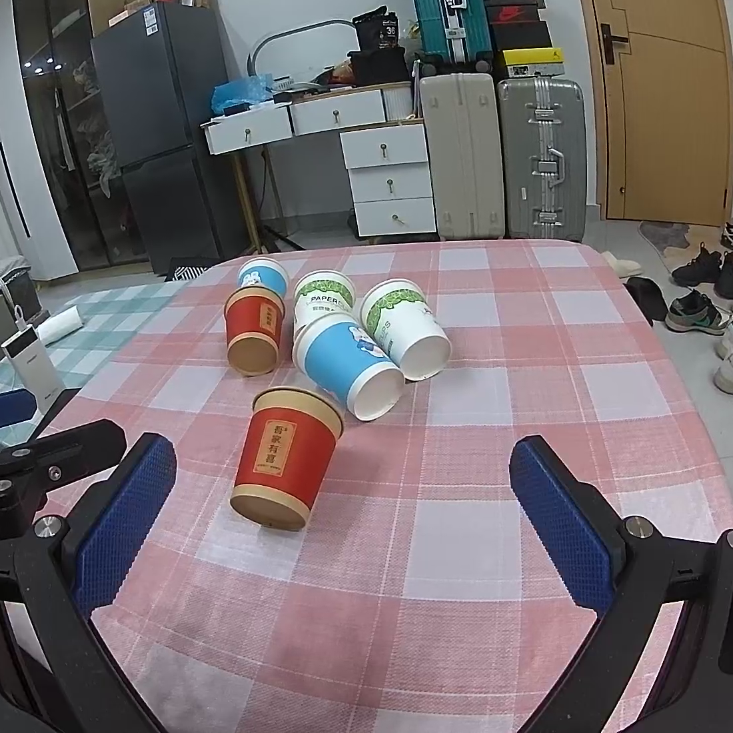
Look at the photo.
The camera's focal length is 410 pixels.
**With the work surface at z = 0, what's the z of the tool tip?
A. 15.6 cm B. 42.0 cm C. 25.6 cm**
A. 15.6 cm

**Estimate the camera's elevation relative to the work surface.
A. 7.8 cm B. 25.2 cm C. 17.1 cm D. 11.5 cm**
B. 25.2 cm

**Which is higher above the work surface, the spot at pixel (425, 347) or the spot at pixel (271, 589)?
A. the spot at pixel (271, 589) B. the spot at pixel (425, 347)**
B. the spot at pixel (425, 347)

